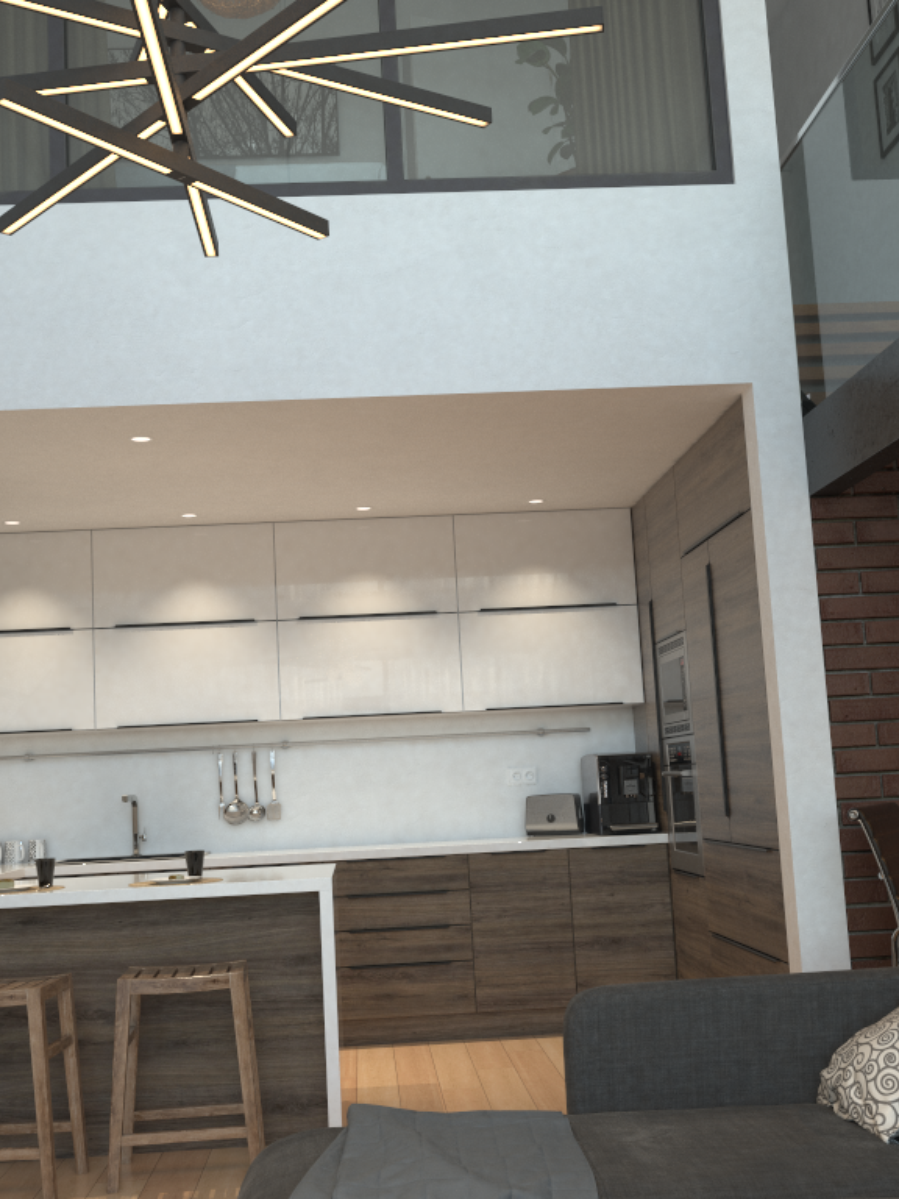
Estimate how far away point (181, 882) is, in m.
4.495
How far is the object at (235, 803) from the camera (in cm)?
671.3
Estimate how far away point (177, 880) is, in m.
4.448
